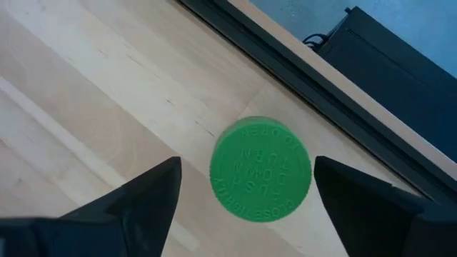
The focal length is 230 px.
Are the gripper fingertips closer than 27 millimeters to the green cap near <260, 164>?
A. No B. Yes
B.
